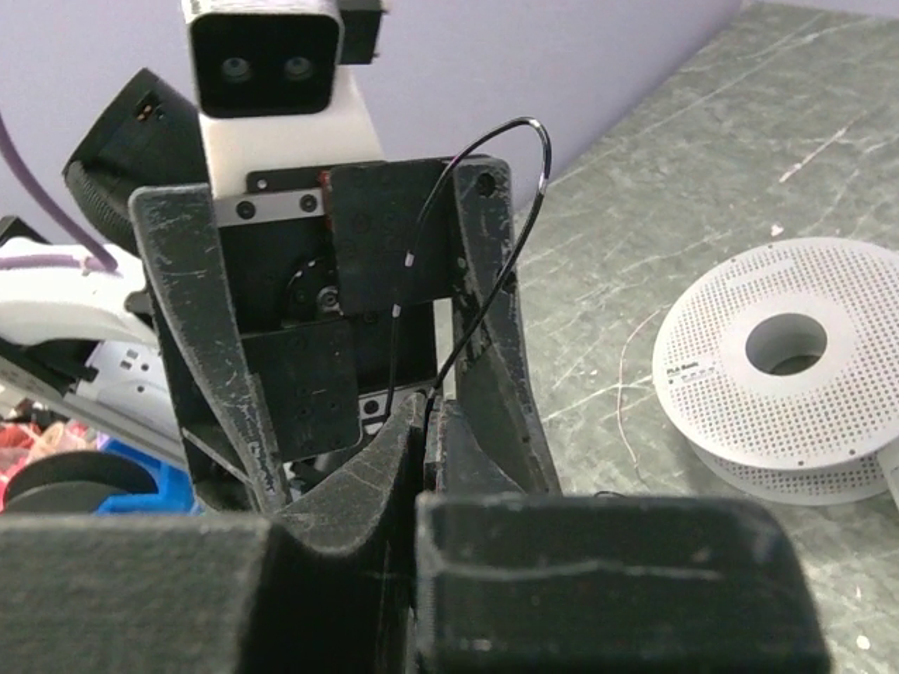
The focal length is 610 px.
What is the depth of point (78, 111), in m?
0.62
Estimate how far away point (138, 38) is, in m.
0.61
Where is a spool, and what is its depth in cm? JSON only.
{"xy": [805, 346], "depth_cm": 46.7}
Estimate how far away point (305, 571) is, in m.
0.04
